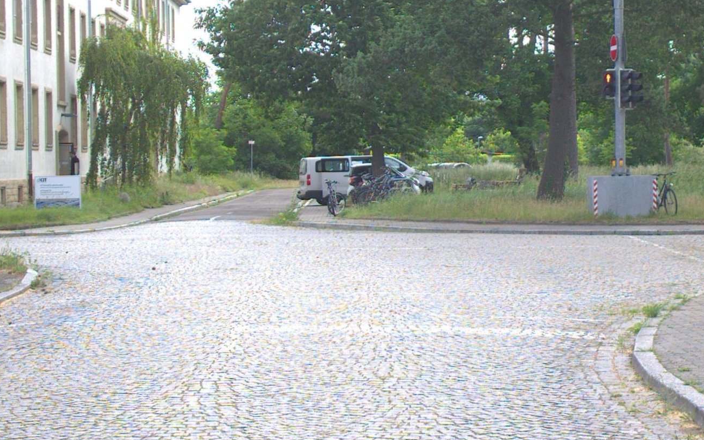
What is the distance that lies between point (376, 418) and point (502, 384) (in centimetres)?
196

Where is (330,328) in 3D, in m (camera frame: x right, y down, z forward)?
(-0.19, 0.98, 16.81)

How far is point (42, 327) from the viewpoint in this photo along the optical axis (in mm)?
17883

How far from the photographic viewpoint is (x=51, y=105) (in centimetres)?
6470

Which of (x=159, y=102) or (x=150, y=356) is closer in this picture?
(x=150, y=356)

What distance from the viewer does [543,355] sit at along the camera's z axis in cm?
1490

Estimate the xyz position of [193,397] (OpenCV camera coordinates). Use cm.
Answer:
(-102, 114, 1200)

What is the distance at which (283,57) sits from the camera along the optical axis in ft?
203

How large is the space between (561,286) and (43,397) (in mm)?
11300

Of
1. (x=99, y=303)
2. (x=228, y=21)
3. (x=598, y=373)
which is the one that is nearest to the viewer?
(x=598, y=373)

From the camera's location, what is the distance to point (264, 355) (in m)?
14.4

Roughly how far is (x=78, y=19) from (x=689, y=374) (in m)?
59.9

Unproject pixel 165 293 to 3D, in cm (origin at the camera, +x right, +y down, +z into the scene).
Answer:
(-217, 85, 2160)

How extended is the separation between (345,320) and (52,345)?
305 cm

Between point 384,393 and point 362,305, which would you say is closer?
point 384,393

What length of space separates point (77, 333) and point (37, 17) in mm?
46240

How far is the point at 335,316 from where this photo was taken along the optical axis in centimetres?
1787

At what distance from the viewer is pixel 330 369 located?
13508mm

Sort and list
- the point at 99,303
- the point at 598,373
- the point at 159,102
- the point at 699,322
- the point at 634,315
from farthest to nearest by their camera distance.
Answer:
the point at 159,102
the point at 99,303
the point at 634,315
the point at 699,322
the point at 598,373

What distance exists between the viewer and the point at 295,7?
62889 mm

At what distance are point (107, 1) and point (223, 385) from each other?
6613cm

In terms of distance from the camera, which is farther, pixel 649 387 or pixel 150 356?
pixel 150 356

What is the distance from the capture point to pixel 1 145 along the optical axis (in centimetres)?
5524
